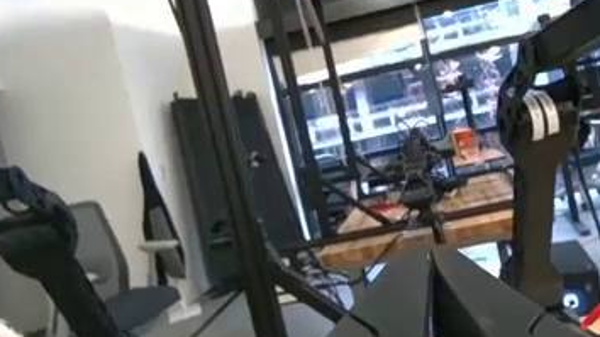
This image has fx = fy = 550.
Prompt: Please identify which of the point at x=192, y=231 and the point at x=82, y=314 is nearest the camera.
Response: the point at x=82, y=314

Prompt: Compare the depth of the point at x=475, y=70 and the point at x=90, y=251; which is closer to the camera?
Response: the point at x=90, y=251

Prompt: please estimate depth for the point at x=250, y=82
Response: approximately 4.70 metres

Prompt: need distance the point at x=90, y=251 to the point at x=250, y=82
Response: approximately 1.91 metres

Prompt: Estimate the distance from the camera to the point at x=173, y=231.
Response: approximately 4.26 metres

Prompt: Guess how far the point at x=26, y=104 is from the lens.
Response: approximately 4.51 metres

